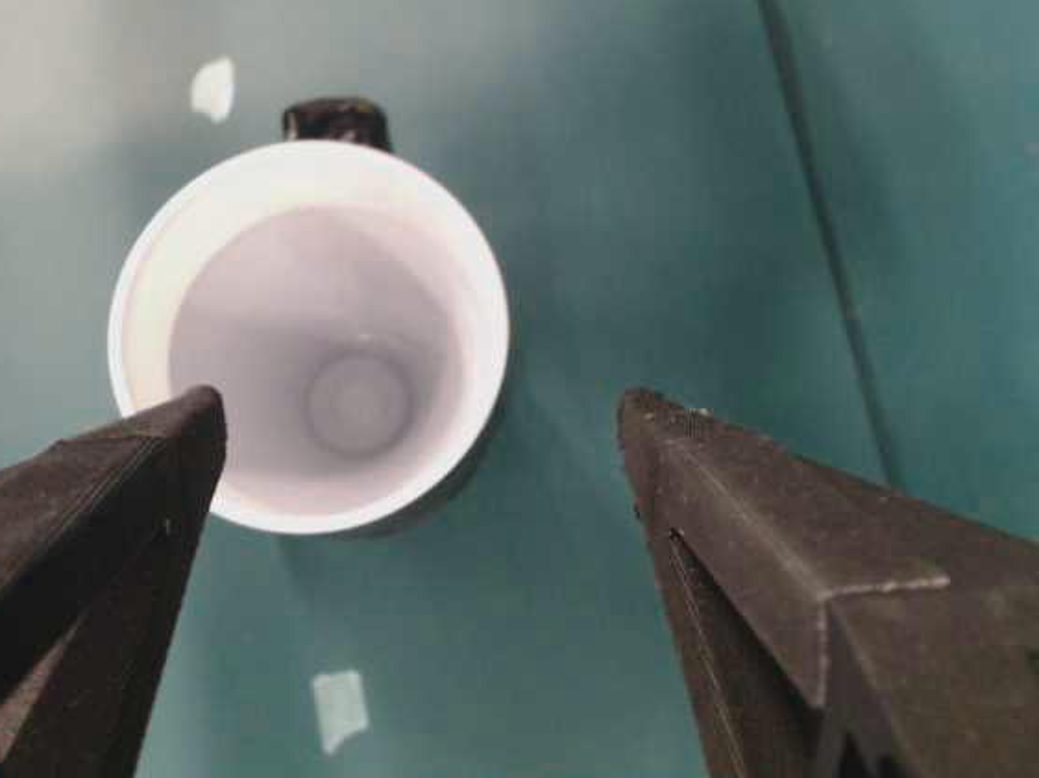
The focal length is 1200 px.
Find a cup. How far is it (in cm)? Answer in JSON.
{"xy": [309, 333], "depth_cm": 30.2}
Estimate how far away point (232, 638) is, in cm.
31.5
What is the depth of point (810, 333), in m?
0.323
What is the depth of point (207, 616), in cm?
31.6
